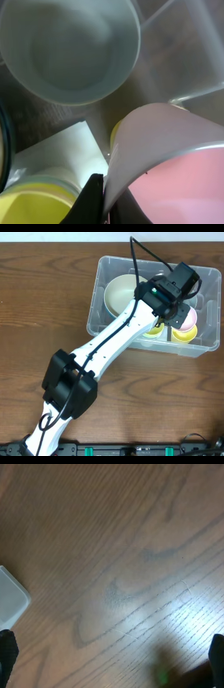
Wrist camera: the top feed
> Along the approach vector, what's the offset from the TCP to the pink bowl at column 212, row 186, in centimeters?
~1.9 cm
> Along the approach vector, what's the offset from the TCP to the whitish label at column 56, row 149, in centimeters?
~11.7 cm
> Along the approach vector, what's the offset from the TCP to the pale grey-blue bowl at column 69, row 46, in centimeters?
~16.3 cm
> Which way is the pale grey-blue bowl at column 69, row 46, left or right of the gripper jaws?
left
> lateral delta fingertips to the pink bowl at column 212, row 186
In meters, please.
right by 0.068 m
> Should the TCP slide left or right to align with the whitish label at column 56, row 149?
left
